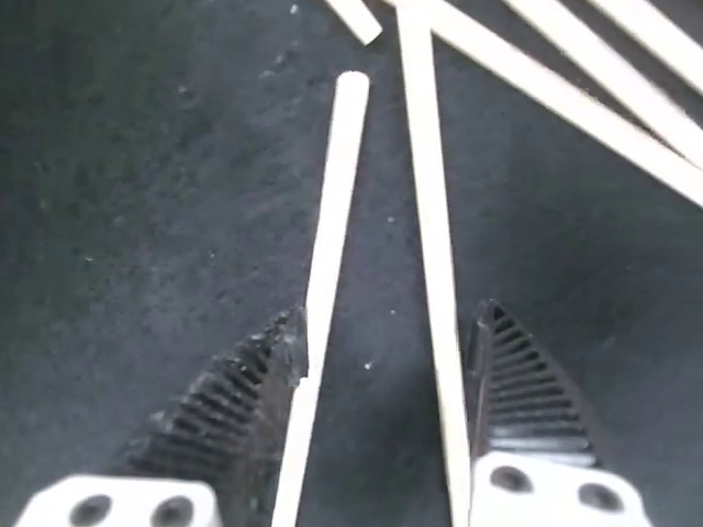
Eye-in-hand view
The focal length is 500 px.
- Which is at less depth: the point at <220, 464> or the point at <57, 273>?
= point at <220, 464>
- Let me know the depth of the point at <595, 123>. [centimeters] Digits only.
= 12.3
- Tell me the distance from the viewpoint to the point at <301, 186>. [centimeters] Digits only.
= 11.7
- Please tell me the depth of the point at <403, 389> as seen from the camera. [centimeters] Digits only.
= 13.6
